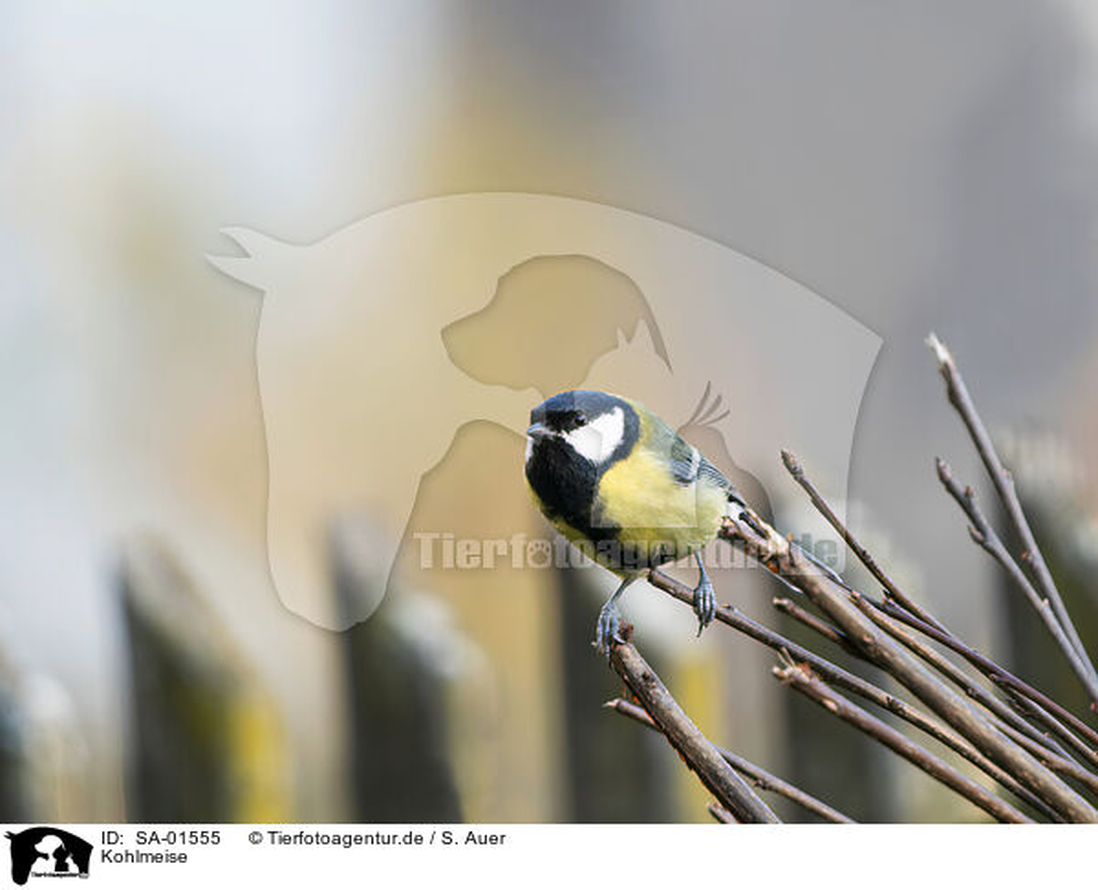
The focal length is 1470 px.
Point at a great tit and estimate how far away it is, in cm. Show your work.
Location: (624, 491)
Edge pixels: (551, 398), (716, 608)
Span in the image = √((716 − 551)² + (608 − 398)²) = 267 px
Physical span ≈ 8.3 cm
Depth = focal length × physical span / span in the image = 1470 × 8.3 / 267 = 45.7 cm
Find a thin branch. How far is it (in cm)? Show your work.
Location: (853, 687)
Edge pixels: (652, 574), (1054, 815)
Span in the image = √((1054 − 652)² + (815 − 574)²) = 469 px
Physical span ≈ 11.7 cm
Depth = focal length × physical span / span in the image = 1470 × 11.7 / 469 = 36.7 cm
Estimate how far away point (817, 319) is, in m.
0.544
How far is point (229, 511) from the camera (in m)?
0.567
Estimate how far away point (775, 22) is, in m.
0.569
